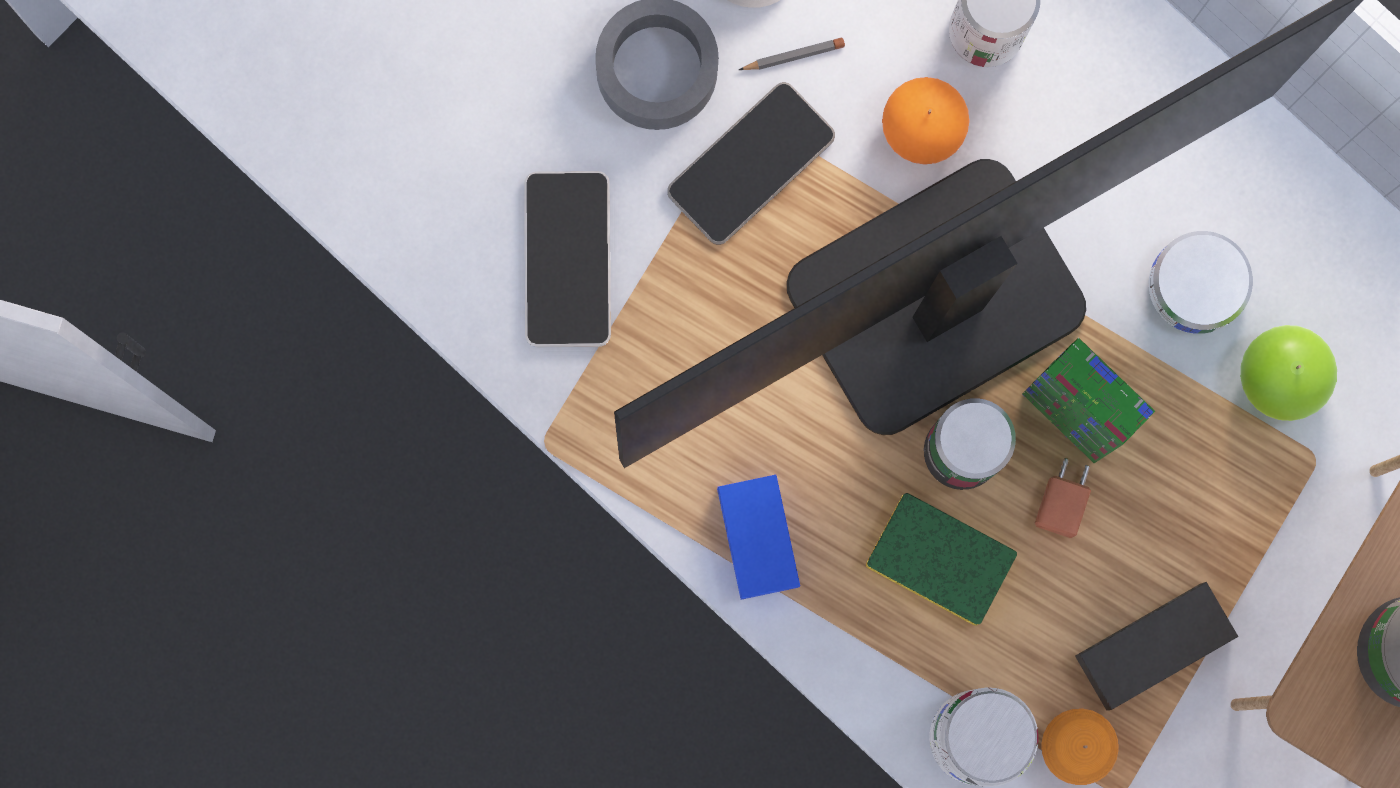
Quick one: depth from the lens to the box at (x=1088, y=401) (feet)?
8.6 feet
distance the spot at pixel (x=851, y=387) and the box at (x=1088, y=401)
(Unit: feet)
0.8 feet
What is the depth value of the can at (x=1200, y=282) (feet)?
9.1 feet
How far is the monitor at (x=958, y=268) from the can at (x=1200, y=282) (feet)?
1.1 feet
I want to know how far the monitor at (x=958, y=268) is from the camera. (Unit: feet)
8.3 feet
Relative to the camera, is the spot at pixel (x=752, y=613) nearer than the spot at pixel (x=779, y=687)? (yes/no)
yes
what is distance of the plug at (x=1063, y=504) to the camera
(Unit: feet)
9.0 feet
